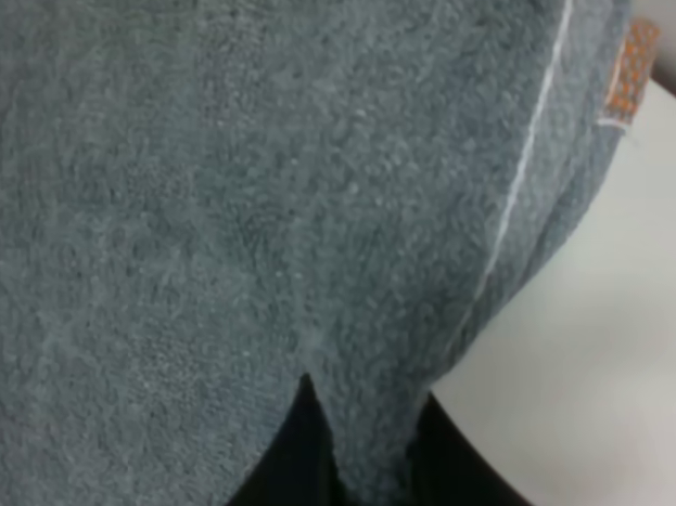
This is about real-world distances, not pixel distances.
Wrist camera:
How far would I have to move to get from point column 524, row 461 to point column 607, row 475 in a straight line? 0.045 m
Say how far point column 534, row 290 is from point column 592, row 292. 0.028 m
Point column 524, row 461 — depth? 0.278 m
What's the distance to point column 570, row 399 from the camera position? 0.280 m
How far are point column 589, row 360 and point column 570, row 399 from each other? 0.018 m
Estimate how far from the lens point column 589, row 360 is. 0.279 m
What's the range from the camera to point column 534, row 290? 0.265 m
